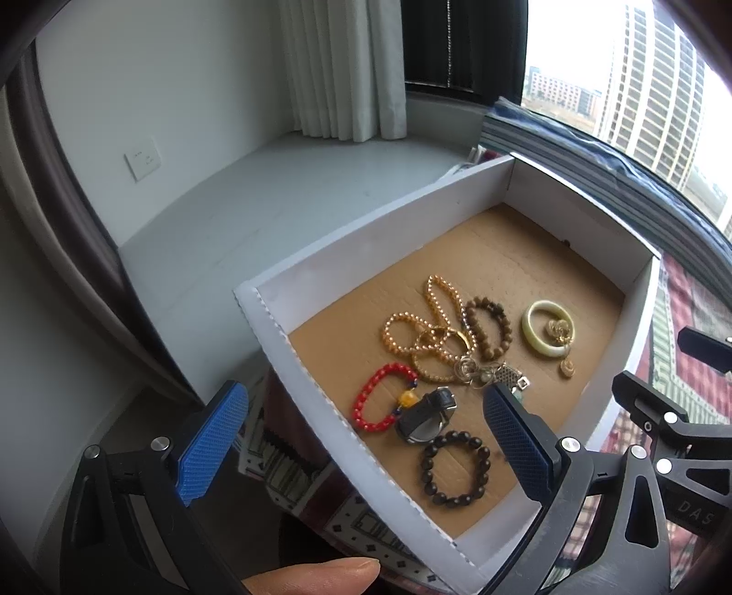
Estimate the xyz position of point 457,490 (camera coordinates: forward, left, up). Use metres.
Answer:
(0.214, -0.089, -0.177)

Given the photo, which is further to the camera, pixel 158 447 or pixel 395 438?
pixel 395 438

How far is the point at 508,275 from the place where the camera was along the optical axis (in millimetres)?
362

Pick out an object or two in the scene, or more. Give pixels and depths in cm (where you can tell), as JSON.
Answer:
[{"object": "pale green bangle", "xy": [546, 333]}, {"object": "shallow white box", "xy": [320, 256], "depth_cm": 28.3}, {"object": "brown bead bracelet", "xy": [489, 326]}, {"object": "red bead bracelet", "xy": [382, 399]}, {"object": "dark wristwatch", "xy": [427, 421]}, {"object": "black bead bracelet", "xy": [454, 469]}]

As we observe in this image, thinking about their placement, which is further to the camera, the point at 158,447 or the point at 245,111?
the point at 245,111

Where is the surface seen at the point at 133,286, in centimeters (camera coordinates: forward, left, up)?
(42.9, 46.2, 3.4)

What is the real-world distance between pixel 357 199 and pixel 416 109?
15.60 inches

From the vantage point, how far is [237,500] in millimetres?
762

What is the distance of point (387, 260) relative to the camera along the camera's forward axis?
0.370m

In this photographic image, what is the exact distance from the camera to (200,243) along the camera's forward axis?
0.478 meters

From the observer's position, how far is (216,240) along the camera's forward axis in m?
0.475

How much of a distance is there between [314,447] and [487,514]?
184 millimetres

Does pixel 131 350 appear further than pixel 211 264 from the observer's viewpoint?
Yes

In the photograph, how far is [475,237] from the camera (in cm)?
41.2

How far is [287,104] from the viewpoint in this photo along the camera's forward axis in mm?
731

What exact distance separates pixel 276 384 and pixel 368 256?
18.3cm

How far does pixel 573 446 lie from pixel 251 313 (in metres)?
0.238

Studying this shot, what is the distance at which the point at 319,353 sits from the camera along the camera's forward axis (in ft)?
1.038
